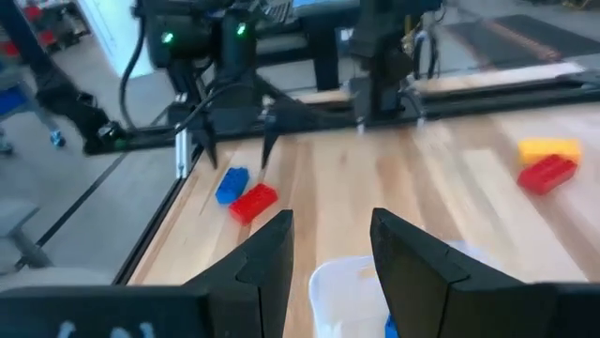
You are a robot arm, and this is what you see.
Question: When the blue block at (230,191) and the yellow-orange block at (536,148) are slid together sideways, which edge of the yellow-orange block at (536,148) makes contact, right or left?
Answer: left

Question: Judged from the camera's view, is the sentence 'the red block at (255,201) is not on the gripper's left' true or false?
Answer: false

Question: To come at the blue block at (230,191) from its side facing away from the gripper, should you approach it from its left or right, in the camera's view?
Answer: left

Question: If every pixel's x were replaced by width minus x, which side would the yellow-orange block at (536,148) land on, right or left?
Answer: left

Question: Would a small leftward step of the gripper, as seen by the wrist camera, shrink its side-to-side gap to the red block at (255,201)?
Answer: yes

